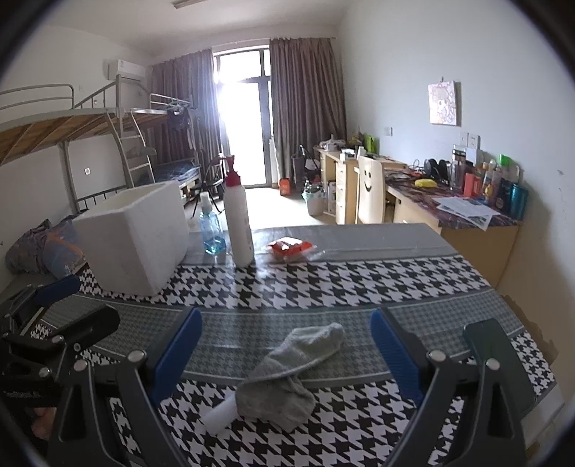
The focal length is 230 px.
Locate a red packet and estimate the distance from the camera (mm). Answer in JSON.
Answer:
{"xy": [291, 250], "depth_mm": 384}

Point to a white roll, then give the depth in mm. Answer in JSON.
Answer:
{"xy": [221, 415], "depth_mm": 145}

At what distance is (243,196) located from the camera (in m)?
0.35

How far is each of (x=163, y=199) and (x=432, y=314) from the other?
1.501 ft

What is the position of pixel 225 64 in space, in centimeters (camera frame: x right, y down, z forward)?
(-101.8, -284.9, 286.7)

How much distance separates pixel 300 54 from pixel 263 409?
3939mm

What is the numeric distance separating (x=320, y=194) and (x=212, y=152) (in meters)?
1.98

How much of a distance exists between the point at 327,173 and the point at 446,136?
1.52 metres

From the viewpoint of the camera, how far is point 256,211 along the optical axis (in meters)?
2.73

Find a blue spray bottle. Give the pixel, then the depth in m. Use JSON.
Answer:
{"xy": [211, 232], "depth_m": 0.417}

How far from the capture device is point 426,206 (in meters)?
0.64

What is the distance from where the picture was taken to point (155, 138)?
316.2 centimetres

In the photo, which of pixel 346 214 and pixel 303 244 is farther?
pixel 346 214

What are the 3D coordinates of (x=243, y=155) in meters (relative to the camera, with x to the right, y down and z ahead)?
(-0.727, -1.311, 3.562)

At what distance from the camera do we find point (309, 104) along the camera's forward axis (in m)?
3.06

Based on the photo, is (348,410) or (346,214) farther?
(346,214)

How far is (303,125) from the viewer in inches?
126.38

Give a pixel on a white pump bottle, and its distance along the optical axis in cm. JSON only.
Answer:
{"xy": [238, 224], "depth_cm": 35.3}

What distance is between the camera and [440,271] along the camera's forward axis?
332 mm

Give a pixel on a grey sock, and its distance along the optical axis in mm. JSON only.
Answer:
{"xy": [293, 368], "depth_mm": 187}

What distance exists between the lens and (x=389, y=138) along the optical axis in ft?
6.00

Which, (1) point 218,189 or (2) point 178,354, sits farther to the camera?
(1) point 218,189
